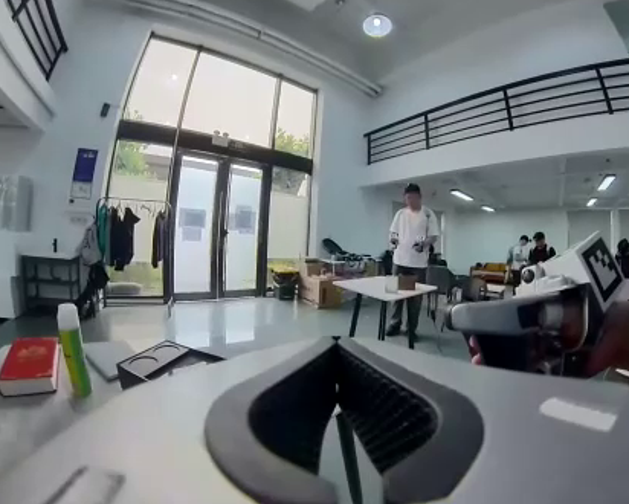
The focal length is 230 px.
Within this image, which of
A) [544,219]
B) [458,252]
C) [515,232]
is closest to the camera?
[544,219]

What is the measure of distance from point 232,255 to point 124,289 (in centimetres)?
179.7

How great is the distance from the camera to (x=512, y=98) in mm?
2388

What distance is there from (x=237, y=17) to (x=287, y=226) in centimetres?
392.4

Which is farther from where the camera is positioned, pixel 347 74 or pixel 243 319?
pixel 347 74

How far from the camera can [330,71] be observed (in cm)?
391.8

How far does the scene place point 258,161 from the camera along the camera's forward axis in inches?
154.59

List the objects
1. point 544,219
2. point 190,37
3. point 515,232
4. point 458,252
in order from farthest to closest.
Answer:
point 458,252
point 515,232
point 544,219
point 190,37

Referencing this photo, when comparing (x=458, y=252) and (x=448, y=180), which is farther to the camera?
(x=458, y=252)

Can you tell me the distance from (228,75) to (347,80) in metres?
2.52

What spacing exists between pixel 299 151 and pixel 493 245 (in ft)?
20.71

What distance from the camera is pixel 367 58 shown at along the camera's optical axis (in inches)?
171.97

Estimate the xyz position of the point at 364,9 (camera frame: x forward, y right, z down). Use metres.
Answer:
(2.995, 0.877, -4.686)

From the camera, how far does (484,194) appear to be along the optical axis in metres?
4.80

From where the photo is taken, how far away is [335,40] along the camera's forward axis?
3895 millimetres

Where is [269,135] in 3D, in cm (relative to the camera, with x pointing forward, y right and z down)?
(401.4, -88.8, -219.8)

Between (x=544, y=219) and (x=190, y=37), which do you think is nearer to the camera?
(x=190, y=37)

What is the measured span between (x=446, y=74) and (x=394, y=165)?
2146mm

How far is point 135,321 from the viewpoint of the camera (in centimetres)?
252.2

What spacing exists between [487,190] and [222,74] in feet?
20.68

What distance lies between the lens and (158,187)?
3127 mm

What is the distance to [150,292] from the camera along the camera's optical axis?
10.555 feet

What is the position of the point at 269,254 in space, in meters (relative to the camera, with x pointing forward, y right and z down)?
(4.255, -0.832, 0.049)
